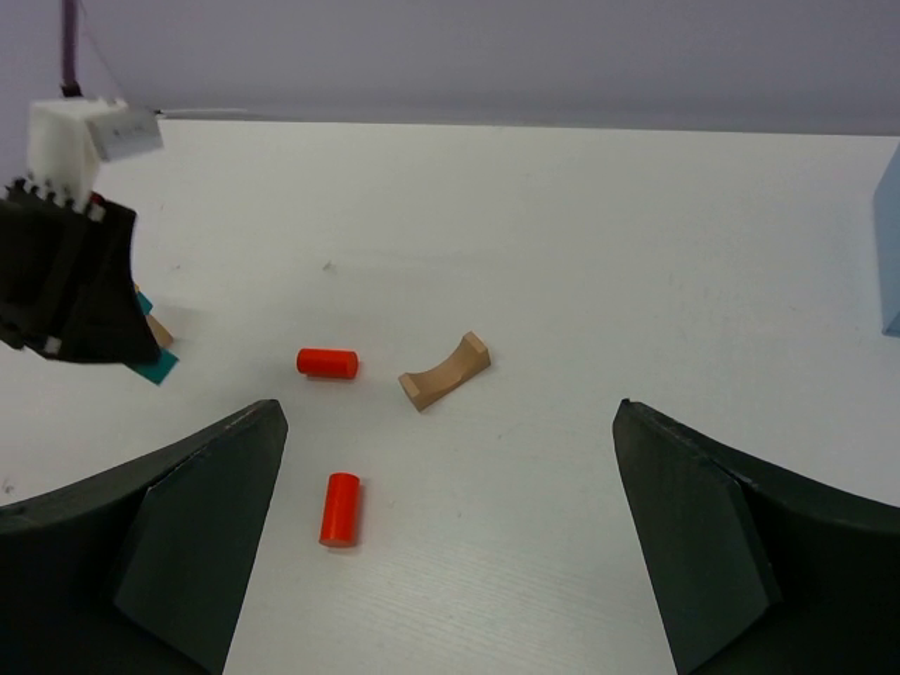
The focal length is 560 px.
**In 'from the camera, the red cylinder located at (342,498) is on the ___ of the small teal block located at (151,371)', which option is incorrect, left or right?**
left

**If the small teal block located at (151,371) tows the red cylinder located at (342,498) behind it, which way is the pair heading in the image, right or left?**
left

